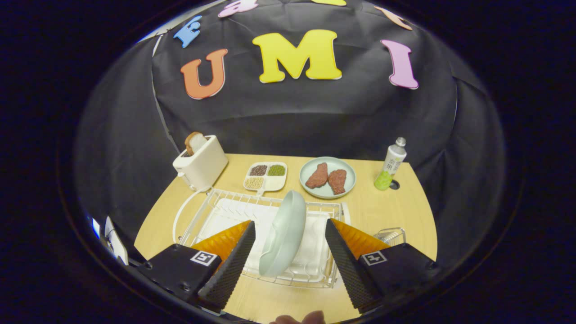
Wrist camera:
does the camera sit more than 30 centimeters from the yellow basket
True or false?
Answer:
Not visible
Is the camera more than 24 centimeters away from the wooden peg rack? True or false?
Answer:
Not in the image
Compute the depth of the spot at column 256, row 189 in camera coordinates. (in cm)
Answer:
49.3
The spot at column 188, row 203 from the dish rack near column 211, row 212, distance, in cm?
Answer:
14.7
